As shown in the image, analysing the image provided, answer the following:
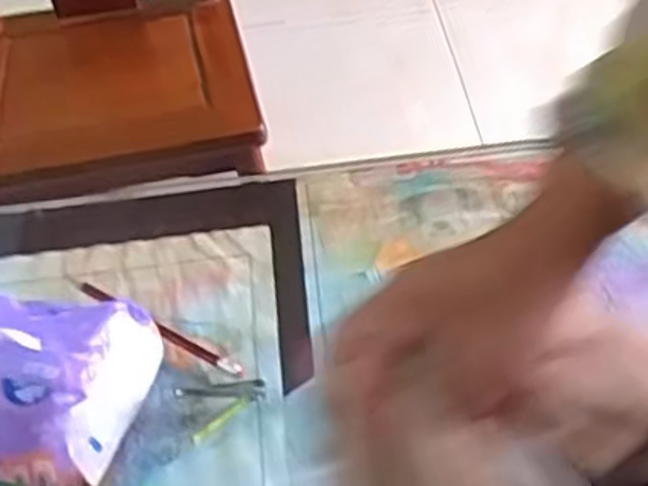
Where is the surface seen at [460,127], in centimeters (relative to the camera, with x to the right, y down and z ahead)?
(27.1, -22.6, 179.0)

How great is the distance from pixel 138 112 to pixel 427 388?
83.0cm

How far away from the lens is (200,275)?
62.0 cm

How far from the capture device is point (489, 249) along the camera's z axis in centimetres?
38.0

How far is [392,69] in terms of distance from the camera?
1.69 meters

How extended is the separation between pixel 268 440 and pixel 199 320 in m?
0.10

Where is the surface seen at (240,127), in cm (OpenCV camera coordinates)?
(-8.9, -12.8, 105.1)

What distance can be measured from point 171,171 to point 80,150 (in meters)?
0.10

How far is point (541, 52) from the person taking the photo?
1820 millimetres

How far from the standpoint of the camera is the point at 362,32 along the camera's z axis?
1678 mm

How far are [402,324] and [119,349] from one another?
0.20 metres

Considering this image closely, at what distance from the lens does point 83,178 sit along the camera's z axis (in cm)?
106.4

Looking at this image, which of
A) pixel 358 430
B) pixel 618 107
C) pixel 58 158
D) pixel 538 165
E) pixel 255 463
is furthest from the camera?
pixel 58 158

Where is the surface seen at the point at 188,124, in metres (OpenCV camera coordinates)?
(-0.144, -0.130, 1.043)

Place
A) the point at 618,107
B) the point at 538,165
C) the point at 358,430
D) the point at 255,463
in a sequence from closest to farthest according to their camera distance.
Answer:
1. the point at 618,107
2. the point at 358,430
3. the point at 255,463
4. the point at 538,165

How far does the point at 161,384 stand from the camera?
56.7cm

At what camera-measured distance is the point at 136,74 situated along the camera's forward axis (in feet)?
3.80

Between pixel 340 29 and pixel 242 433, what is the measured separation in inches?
48.24

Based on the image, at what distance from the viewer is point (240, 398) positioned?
0.55 m

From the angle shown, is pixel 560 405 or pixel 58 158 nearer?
pixel 560 405

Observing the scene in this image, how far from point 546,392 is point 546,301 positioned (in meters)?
0.04

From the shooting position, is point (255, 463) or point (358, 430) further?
point (255, 463)

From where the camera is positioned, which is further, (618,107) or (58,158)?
(58,158)
